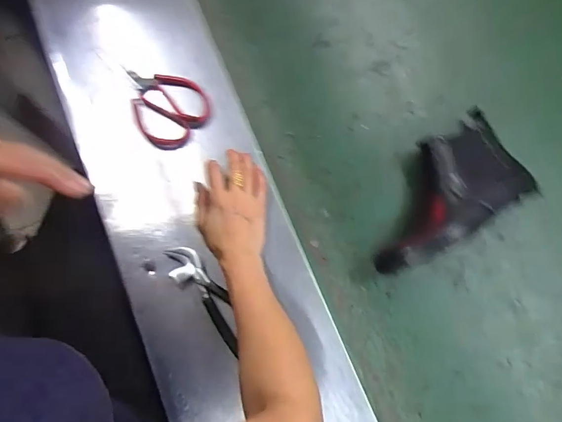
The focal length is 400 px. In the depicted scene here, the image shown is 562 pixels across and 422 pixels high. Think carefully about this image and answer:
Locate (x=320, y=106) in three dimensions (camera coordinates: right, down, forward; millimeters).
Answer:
(62, -163, 621)

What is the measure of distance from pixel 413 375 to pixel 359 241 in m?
0.186

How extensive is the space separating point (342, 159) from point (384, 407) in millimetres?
344

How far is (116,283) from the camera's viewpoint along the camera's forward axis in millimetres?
517

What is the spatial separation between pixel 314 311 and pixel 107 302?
26.8 cm

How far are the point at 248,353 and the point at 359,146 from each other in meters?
0.361

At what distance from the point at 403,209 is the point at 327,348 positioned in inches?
8.84

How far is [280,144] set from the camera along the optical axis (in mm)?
595

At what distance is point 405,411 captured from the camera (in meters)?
0.508

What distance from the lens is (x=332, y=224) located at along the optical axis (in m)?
0.562

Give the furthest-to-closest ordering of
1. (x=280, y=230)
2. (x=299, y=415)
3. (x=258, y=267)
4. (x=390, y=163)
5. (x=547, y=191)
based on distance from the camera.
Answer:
(x=547, y=191)
(x=390, y=163)
(x=280, y=230)
(x=258, y=267)
(x=299, y=415)

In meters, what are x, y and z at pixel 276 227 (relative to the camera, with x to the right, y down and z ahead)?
(-0.005, 0.021, 0.517)

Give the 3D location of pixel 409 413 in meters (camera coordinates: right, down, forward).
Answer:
(0.165, 0.260, 0.508)

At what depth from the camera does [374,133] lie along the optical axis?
0.613m

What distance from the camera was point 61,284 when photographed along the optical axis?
1.668ft

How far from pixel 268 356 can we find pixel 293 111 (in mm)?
381

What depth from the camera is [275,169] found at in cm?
58.6

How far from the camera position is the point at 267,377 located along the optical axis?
1.155ft

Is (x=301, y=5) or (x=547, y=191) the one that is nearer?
(x=301, y=5)

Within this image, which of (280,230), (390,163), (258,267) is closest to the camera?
(258,267)

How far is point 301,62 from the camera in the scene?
0.638 m

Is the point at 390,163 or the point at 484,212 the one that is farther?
the point at 390,163

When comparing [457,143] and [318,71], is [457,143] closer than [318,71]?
Yes
